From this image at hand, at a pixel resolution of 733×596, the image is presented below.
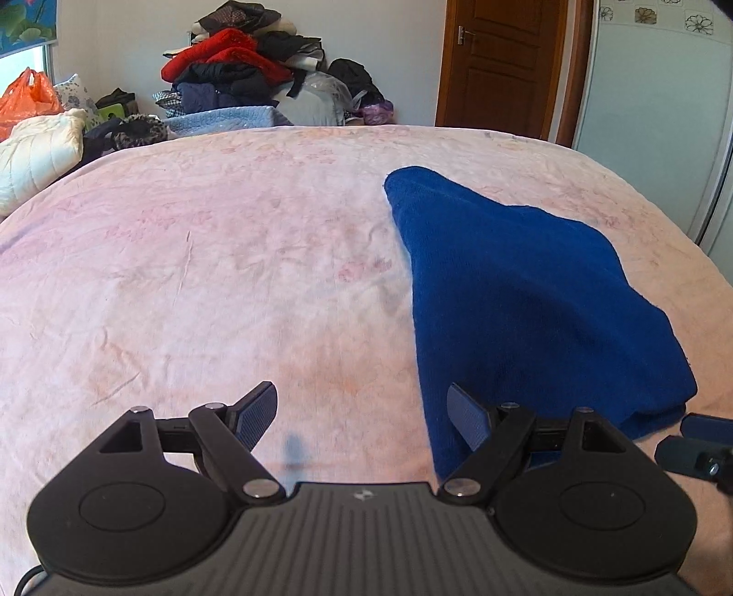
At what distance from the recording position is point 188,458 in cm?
14.7

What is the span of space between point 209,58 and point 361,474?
1878mm

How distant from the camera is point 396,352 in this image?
0.714 feet

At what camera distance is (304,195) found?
382 mm

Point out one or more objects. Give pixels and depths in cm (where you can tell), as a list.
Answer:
- white wardrobe [655,115]
- folded dark blue cloth [518,294]
- pink bedspread [206,275]: 26.5 cm
- wooden door [500,64]: 179.9 cm
- orange bag [28,96]

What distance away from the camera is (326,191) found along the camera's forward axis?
394 millimetres

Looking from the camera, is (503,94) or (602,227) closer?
(602,227)

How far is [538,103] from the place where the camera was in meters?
1.959

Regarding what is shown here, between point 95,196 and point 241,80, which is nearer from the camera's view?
point 95,196

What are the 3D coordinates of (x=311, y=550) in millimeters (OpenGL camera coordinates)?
(-8, -39, -44)

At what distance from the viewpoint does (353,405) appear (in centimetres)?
18.8

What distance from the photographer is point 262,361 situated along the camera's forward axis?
206mm

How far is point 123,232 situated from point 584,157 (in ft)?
2.933

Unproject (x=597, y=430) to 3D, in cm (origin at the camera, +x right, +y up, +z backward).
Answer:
(6.5, -3.5, -7.4)

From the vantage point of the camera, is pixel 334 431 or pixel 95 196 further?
pixel 95 196

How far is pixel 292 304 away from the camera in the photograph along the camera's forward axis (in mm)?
246

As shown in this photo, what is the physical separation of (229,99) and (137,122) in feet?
3.047

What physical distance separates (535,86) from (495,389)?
263.4cm
